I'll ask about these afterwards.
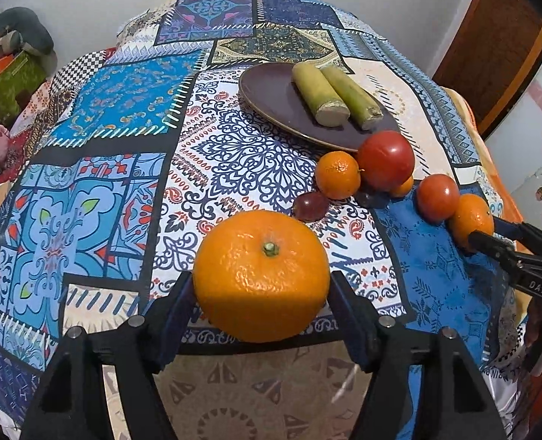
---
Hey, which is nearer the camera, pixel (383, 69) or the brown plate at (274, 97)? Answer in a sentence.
That's the brown plate at (274, 97).
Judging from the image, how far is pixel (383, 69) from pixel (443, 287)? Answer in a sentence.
The distance is about 15.3 inches.
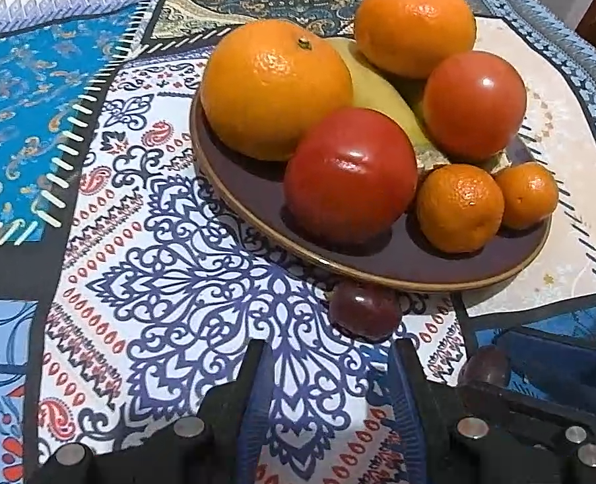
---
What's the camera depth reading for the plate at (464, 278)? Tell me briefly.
Maybe 5.7 inches.
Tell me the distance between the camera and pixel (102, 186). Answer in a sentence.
It's about 6.7 inches away.
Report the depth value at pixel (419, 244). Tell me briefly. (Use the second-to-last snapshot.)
Depth: 6.8 inches.
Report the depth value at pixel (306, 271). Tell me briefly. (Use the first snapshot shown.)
3.7 inches.
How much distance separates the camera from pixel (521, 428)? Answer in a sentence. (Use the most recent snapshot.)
It's roughly 4.0 inches from the lens.
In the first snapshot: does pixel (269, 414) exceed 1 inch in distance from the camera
Yep.
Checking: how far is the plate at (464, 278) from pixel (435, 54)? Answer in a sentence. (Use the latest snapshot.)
My estimate is 4.3 inches.
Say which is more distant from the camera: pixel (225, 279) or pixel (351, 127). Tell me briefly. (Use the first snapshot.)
Looks like pixel (351, 127).
